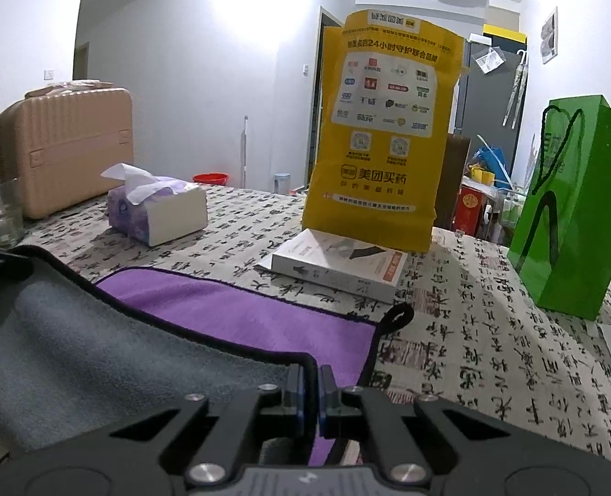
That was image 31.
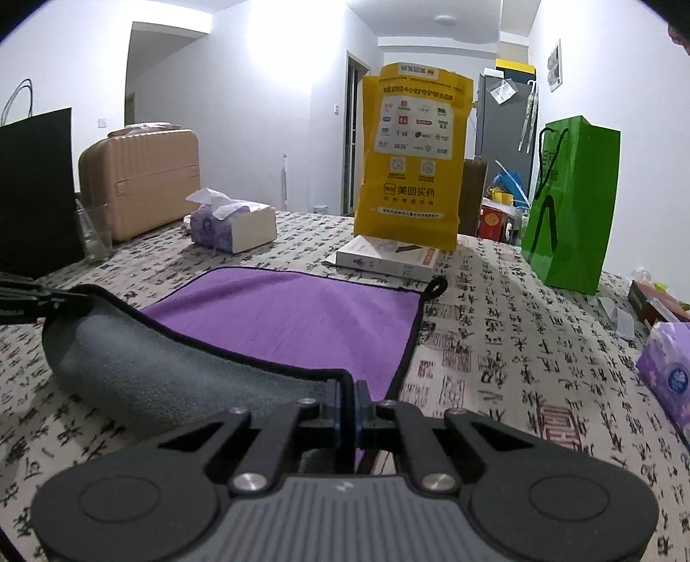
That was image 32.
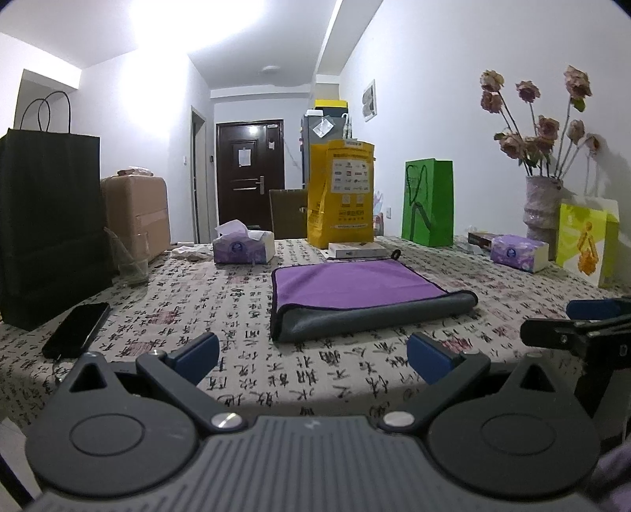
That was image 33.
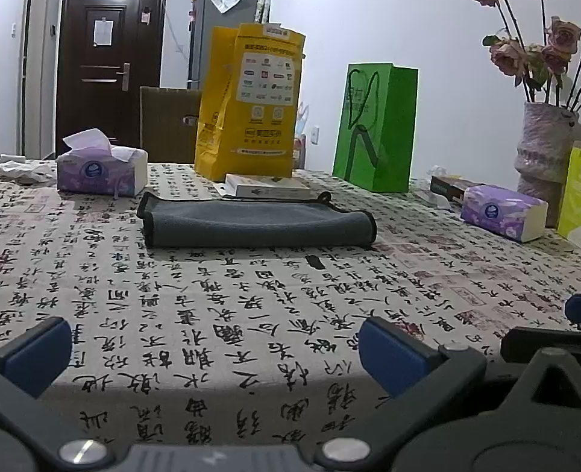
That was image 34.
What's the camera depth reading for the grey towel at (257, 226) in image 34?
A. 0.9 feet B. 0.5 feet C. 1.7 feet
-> C
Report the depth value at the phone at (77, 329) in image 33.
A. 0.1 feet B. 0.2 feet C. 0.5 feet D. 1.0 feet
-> D
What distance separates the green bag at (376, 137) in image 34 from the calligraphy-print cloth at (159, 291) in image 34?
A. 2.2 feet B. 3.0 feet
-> A
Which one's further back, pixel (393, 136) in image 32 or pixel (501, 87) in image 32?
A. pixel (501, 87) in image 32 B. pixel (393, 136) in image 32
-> A
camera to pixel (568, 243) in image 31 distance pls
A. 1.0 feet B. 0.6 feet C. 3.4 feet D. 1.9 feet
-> A
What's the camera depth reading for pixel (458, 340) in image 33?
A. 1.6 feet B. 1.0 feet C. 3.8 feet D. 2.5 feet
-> B
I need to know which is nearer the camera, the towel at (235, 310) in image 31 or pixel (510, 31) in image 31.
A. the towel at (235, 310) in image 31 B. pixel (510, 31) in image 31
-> A
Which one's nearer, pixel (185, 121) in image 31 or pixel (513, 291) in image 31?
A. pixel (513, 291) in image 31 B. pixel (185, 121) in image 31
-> A
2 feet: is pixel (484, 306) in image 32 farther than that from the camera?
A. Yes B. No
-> B
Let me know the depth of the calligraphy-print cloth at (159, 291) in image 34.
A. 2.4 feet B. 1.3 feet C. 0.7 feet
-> B
